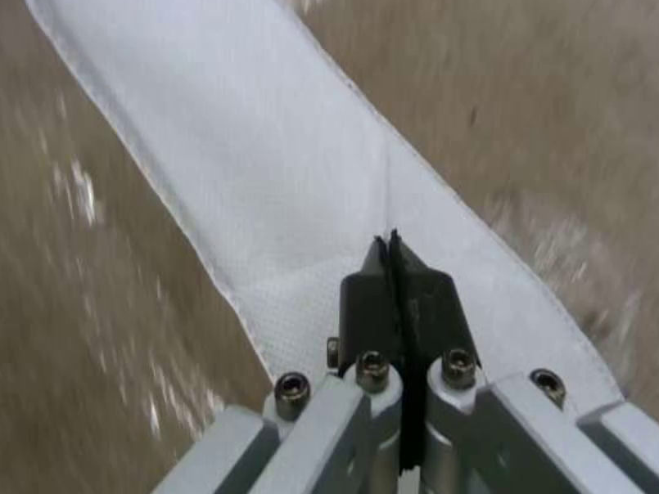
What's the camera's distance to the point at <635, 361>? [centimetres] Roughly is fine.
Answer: 26 centimetres
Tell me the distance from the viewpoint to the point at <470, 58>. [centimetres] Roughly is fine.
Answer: 35 centimetres
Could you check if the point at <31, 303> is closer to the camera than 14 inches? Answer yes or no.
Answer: yes
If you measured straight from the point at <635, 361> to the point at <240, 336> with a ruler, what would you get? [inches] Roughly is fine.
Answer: 10 inches
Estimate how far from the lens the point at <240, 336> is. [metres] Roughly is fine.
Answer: 0.22 metres
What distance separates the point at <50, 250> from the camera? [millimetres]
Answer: 229 millimetres
